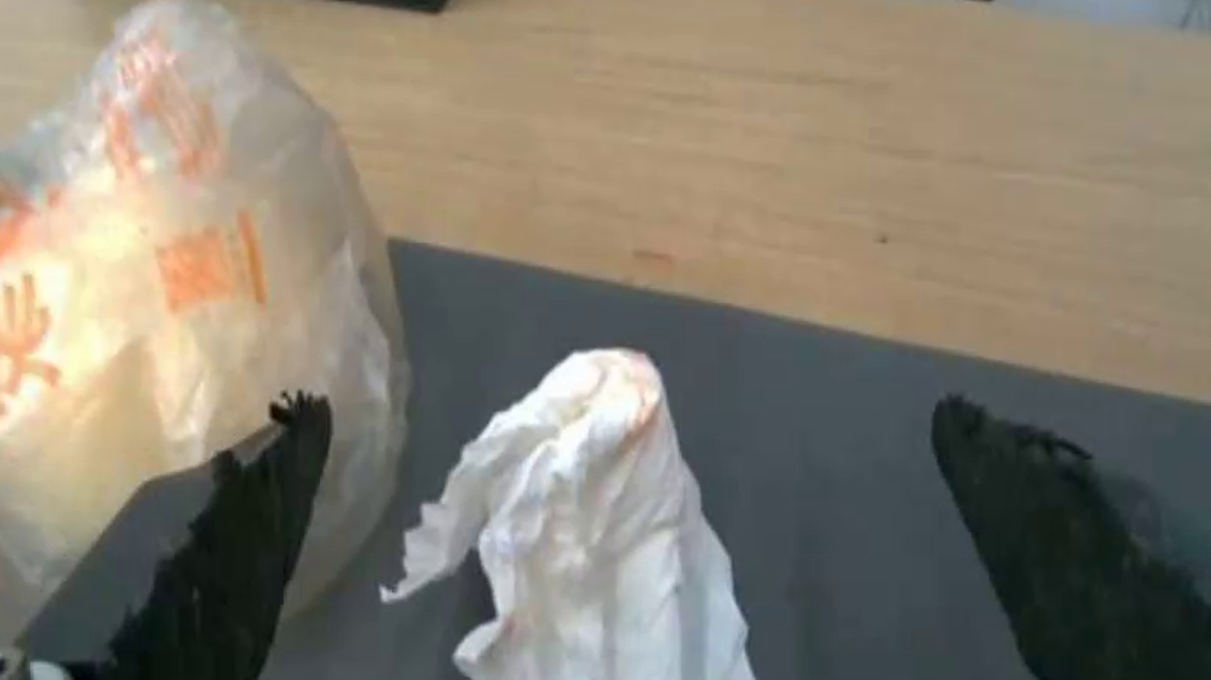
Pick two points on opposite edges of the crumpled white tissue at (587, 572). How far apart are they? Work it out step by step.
Actual size ≈ 5.5 cm
Edges: (454, 659), (700, 499)
Size in the image = √((700 − 454)² + (659 − 499)²) = 293 px
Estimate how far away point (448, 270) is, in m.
0.206
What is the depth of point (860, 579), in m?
0.153
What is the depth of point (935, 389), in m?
0.190
